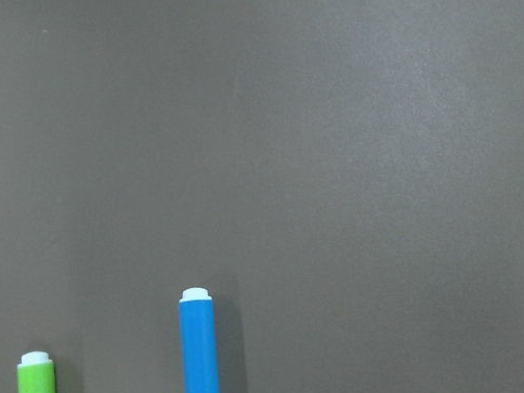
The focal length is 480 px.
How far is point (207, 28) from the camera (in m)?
0.271
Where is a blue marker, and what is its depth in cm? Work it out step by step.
Location: (195, 307)
Edge pixels: (185, 386), (219, 383)
Size in pixels = √((219 − 185)² + (386 − 383)²) = 34 px
Real size ≈ 1.5 cm
Depth = focal length × real size ÷ size in pixels = 480 × 1.5 ÷ 34 = 21.2 cm
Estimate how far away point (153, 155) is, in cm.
25.7
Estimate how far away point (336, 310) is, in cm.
22.6
